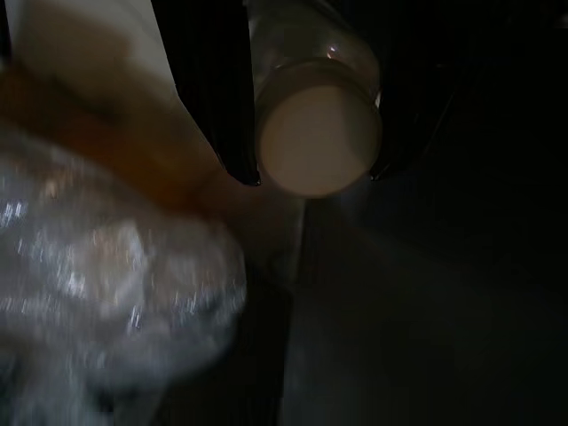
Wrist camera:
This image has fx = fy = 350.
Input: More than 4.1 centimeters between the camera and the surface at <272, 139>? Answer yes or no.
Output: yes
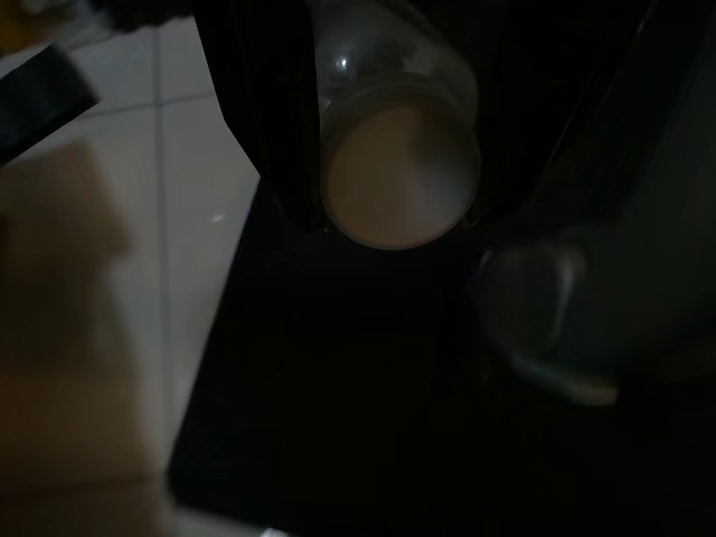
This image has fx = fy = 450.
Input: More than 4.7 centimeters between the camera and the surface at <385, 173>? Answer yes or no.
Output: yes
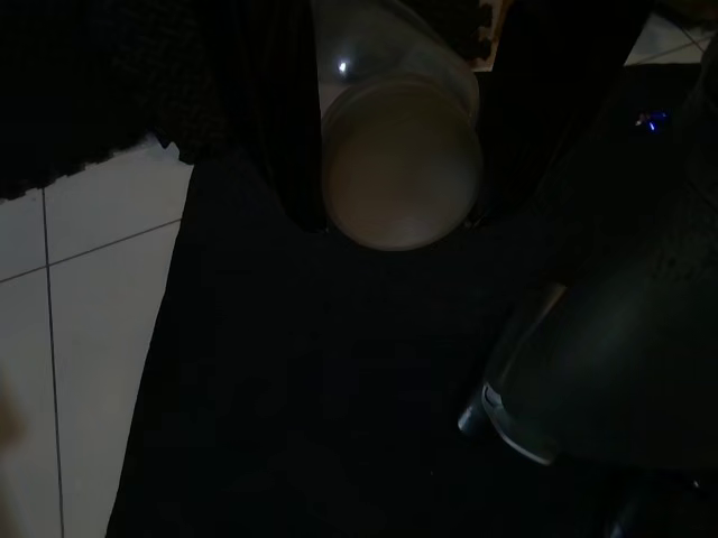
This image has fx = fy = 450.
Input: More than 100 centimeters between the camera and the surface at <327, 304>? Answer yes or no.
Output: no
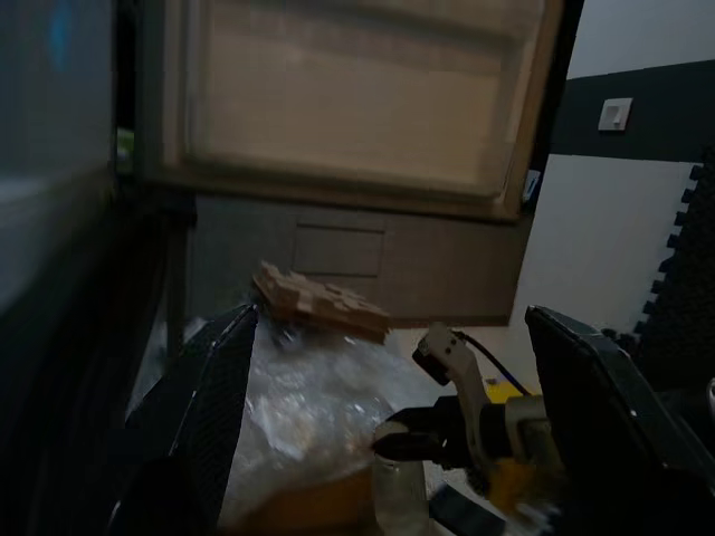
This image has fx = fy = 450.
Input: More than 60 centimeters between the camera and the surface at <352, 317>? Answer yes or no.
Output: yes
